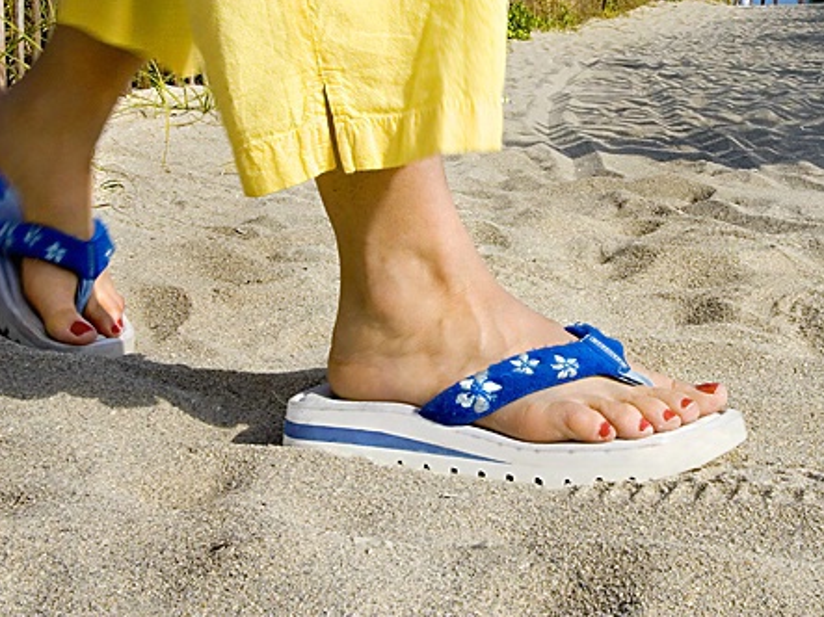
Operator: Need to know how long the blue flip flop at (493, 450) is before moving on. Measure in centimetres.
Robot: 26.5 cm.
Operator: camera to the blue flip flop at (493, 450) distance pls
Measure in centimetres.
Robot: 105.9 cm.
